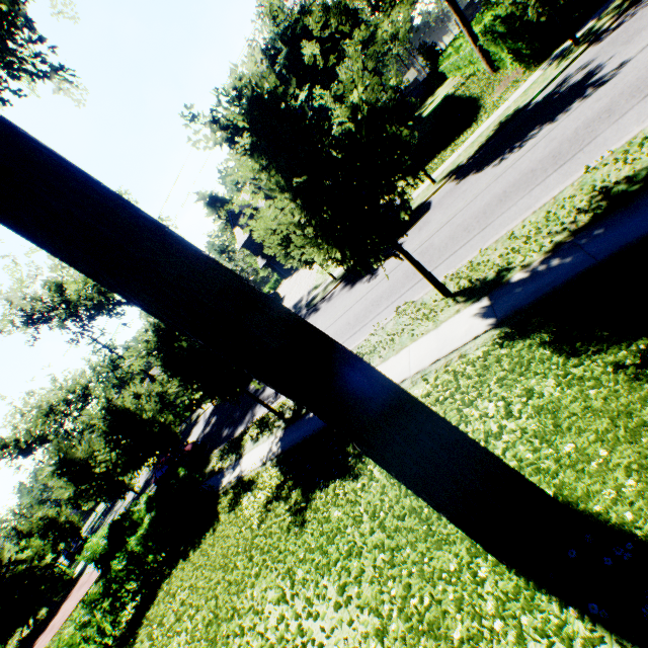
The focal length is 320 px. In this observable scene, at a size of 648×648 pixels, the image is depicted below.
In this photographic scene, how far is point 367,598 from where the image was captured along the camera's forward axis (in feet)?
14.1

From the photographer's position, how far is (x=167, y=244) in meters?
2.16

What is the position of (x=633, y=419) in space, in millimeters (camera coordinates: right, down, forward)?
(3198, 989, 3350)

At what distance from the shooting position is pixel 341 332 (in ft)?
45.4

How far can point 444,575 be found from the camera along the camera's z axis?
3.70 meters

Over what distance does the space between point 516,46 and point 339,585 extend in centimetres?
2215

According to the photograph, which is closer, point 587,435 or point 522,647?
point 522,647

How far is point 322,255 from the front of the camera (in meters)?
7.74

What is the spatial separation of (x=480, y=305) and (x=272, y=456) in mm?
8071

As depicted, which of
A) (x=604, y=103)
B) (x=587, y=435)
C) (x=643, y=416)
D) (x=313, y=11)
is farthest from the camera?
(x=313, y=11)

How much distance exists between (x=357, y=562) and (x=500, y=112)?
1927cm

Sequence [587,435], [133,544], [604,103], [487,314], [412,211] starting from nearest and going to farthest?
[587,435] → [487,314] → [604,103] → [133,544] → [412,211]

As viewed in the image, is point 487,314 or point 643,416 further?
point 487,314

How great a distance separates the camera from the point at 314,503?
701 centimetres

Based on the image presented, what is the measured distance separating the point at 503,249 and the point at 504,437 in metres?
5.07

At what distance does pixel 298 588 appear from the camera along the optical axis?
5504 mm

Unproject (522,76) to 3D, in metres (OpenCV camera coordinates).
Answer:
(10.40, -12.94, 16.94)

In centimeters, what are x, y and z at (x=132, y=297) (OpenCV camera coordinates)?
(-130, -18, 220)

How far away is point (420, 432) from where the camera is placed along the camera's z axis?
2.73m

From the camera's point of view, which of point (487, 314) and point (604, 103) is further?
point (604, 103)

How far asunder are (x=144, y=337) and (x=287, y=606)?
9.48 metres

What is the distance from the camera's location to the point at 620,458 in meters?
3.18

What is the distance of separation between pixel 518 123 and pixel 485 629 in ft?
52.8
